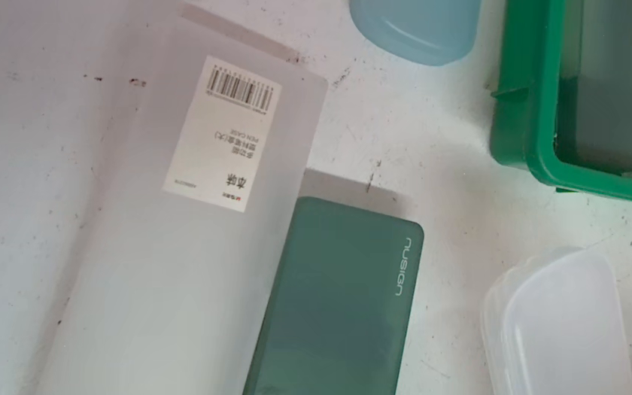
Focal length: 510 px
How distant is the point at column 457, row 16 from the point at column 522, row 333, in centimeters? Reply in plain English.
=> The distance separating the point at column 522, row 333 and the point at column 457, row 16 is roughly 16.4 cm.
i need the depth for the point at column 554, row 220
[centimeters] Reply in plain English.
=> Relative to the camera, the point at column 554, row 220 sits at a depth of 31.3 cm.
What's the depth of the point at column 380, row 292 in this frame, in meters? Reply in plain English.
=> Seen from the camera, the point at column 380, row 292 lies at a depth of 0.252 m.
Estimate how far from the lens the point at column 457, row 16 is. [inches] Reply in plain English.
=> In this image, the depth of the point at column 457, row 16 is roughly 10.7 in.
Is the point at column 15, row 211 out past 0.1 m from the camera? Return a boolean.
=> true
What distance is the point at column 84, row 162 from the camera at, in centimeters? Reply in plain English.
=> The distance between the lens and the point at column 84, row 162 is 23.9 cm.
